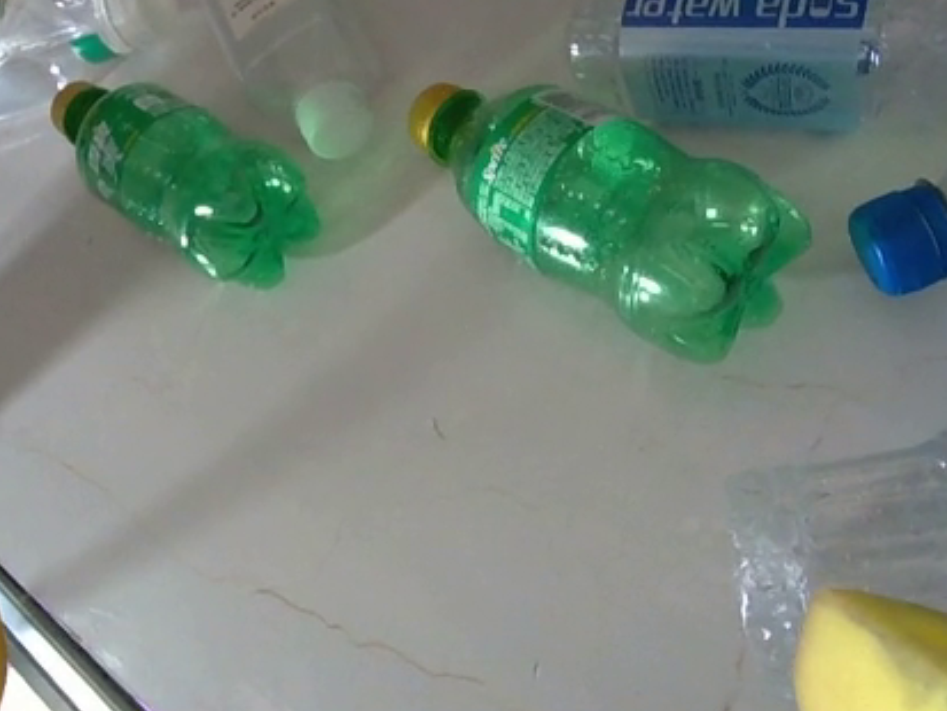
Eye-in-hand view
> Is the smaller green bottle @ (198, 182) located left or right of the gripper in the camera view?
left
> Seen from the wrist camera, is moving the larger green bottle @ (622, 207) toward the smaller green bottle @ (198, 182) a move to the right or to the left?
left
